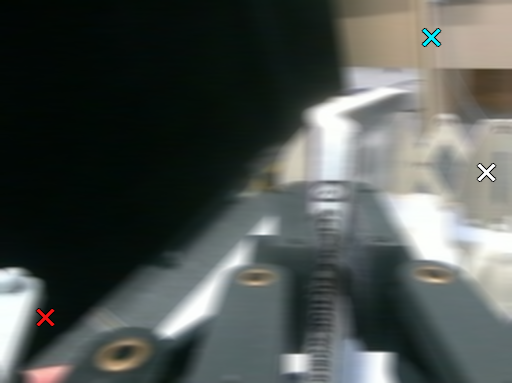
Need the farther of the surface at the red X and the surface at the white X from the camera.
the surface at the red X

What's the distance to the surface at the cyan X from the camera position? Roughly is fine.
1.5 m

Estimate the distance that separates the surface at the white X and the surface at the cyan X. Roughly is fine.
1.3 m

